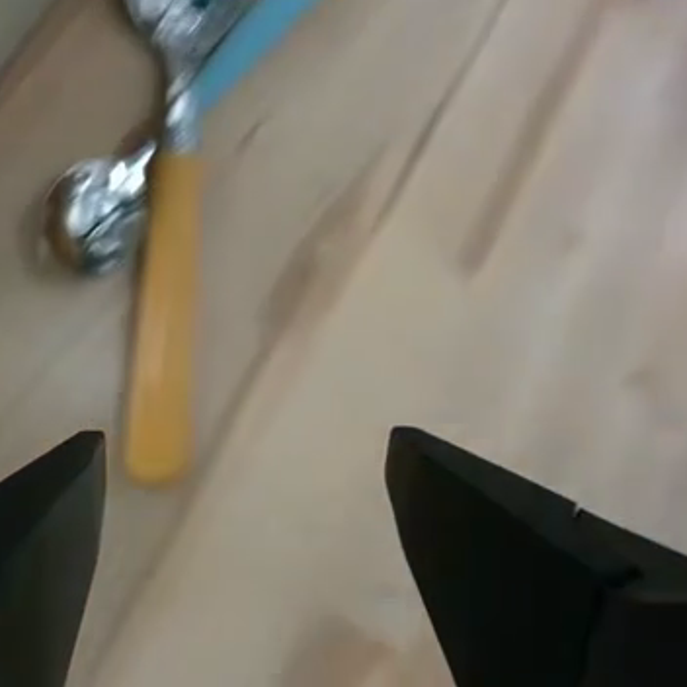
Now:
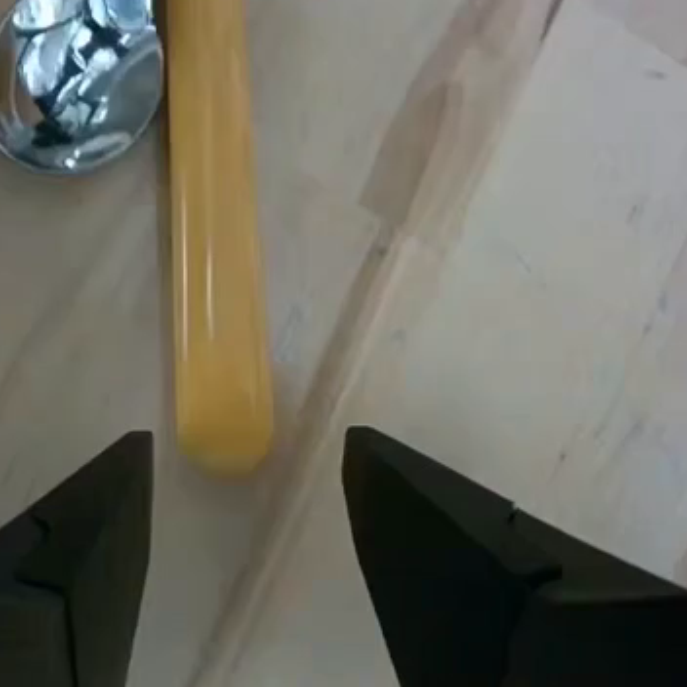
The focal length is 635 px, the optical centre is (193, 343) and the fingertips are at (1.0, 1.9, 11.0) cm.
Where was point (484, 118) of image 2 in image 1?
[336, 275]
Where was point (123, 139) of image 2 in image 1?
[117, 263]
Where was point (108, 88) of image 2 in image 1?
[116, 232]
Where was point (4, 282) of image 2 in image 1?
[23, 341]
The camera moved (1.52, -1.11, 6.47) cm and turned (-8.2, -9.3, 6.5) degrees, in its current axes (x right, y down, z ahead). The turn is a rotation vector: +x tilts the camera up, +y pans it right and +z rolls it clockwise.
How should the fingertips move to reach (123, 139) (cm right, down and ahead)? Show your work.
Same point in image 1: (117, 263)
Lens distortion: small
With the camera's turn undone = (117, 263) rotated by (8.2, 9.3, -6.5) degrees = (206, 173)
Parallax in x = 206 - 123 = 83 px
Pixels from centre = 206 - 193 = 13 px
Depth = (focal length * move right - pixels from centre * move ahead) / parallax = (635 * 1.52 - 13 * 6.47) / 83 = (965.2 - 84.11) / 83 = 881.09 / 83 = 10.6 cm
Right of the camera = (x - centre x) * depth / focal length = (123 - 193) * 10.6 / 635 = -1.2 cm
Down from the camera = (y - centre y) * depth / focal length = (139 - 343) * 10.6 / 635 = -3.4 cm
Offset = (right, down, depth) - fingertips = (-1.2, -3.4, 10.6) - (1.0, 1.9, 11.0) = (-2.2, -5.3, -0.4) cm
Would the fingertips close on that exact spot? no
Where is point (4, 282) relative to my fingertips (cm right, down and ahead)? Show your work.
Same point in image 1: (23, 341)
Lens distortion: small
With the camera's turn undone = (23, 341) rotated by (8.2, 9.3, -6.5) degrees = (124, 264)
Parallax in x = 124 - 4 = 120 px
Pixels from centre = 124 - 193 = -69 px
Depth = (focal length * move right - pixels from centre * move ahead) / parallax = (635 * 1.52 - (-69) * 6.47) / 120 = (965.2 - (-446.43)) / 120 = 1411.63 / 120 = 11.8 cm
Right of the camera = (x - centre x) * depth / focal length = (4 - 193) * 11.8 / 635 = -3.5 cm
Down from the camera = (y - centre y) * depth / focal length = (282 - 343) * 11.8 / 635 = -1.1 cm
Offset = (right, down, depth) - fingertips = (-3.5, -1.1, 11.8) - (1.0, 1.9, 11.0) = (-4.5, -3.0, 0.8) cm
Would the fingertips close on that exact spot? no
